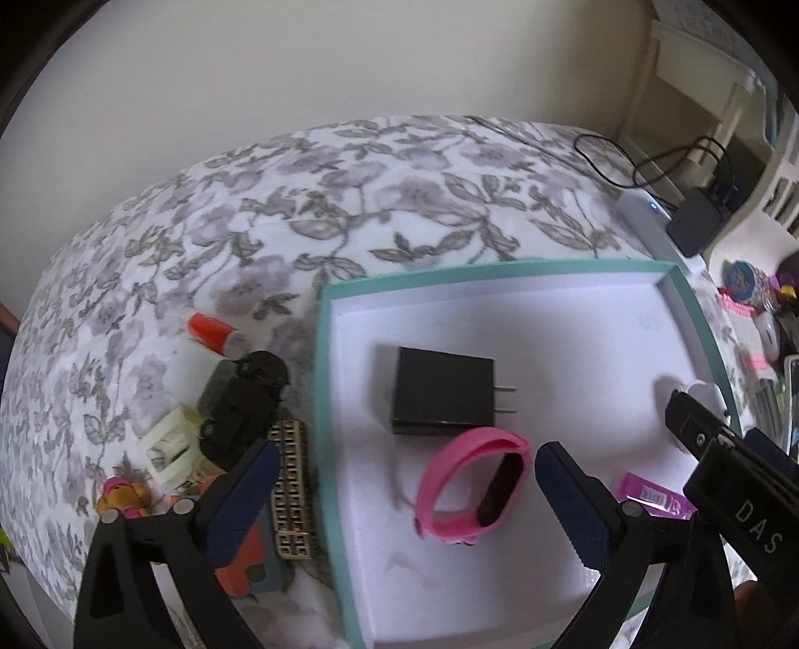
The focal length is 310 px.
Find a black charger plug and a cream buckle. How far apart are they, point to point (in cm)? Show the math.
Black charger plug: pixel (441, 391), depth ≈ 14.8 cm
Cream buckle: pixel (168, 450), depth ≈ 14.3 cm
Difference across the image ≈ 17.2 cm
Depth difference = 14.8 − 14.3 = 0.5 cm
Total distance = √(difference across the image² + depth difference²) = √(17.2² + 0.5²) = 17.2 cm
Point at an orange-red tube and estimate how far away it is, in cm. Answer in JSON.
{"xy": [211, 333], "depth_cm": 17.7}
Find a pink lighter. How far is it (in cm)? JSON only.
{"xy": [650, 493], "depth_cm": 12.9}
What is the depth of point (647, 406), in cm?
16.3
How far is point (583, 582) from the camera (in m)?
0.121
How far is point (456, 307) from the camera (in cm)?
19.8
